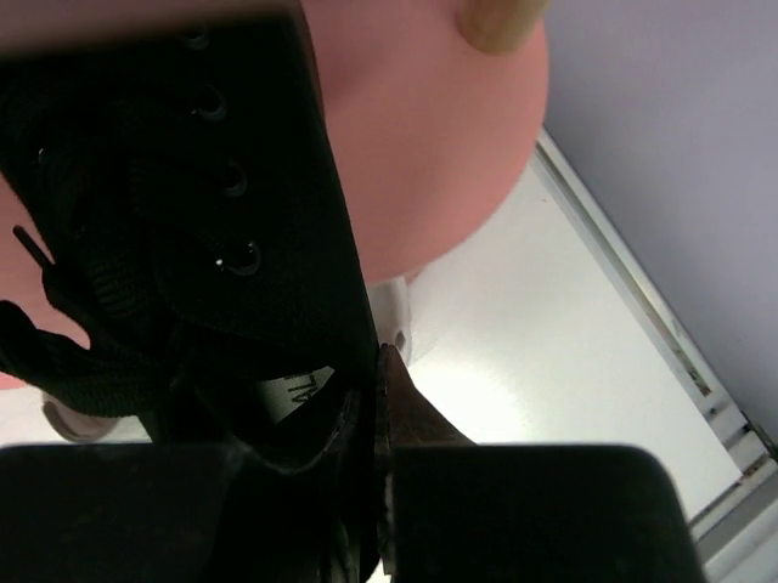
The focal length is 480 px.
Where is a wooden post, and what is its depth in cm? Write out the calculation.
Position in the image: (495, 27)
Endpoints: (460, 27), (533, 27)
Size in the image = 533 − 460 = 73 px
Physical size ≈ 2.7 cm
Depth = focal length × physical size ÷ size in the image = 480 × 2.7 ÷ 73 = 17.8 cm
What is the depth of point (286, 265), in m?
0.108
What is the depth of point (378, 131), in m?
0.179
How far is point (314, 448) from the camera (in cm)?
7.3
